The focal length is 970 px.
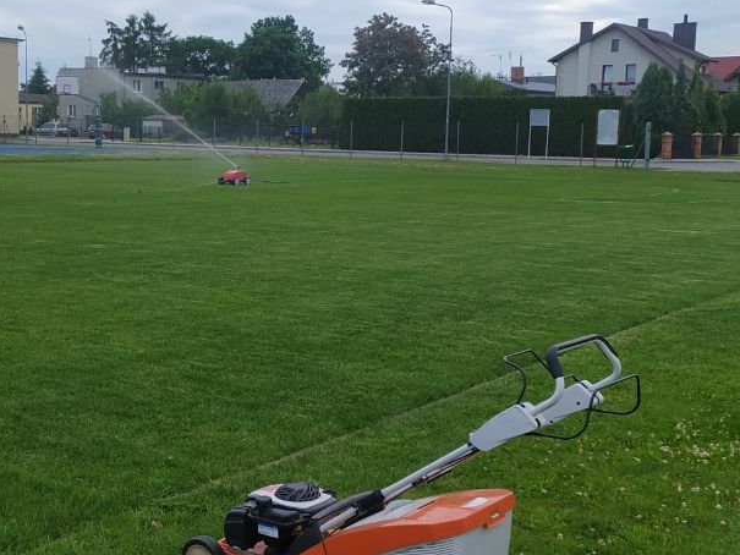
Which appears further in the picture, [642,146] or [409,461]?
[642,146]

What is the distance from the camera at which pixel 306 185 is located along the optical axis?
3188 centimetres

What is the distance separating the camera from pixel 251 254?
14640 millimetres

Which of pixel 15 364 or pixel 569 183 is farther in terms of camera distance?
pixel 569 183

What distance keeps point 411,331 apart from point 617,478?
12.6ft

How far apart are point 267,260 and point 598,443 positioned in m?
8.14

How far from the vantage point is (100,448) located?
5948 millimetres

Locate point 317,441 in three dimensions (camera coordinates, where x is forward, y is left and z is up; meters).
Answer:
(6.29, 0.35, -1.06)

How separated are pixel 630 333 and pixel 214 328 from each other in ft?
13.4

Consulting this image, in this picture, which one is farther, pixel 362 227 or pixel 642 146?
pixel 642 146

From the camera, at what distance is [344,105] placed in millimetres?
71075

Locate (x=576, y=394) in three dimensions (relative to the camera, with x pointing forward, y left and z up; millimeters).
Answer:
(4060, -818, -470)

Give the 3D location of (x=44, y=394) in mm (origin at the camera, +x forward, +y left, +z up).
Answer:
(6966, 2406, -868)

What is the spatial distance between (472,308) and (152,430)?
522cm

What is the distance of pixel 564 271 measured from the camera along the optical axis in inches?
543

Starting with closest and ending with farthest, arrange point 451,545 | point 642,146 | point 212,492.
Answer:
1. point 451,545
2. point 212,492
3. point 642,146

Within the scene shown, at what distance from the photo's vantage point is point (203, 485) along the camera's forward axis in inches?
214

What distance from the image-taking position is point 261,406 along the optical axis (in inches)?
274

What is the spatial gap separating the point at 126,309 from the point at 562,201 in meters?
19.1

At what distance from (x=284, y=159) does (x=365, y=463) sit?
4965cm

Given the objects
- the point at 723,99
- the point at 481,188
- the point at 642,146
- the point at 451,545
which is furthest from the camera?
the point at 723,99

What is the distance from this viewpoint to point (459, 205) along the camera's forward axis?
976 inches

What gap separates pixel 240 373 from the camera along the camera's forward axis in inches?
306
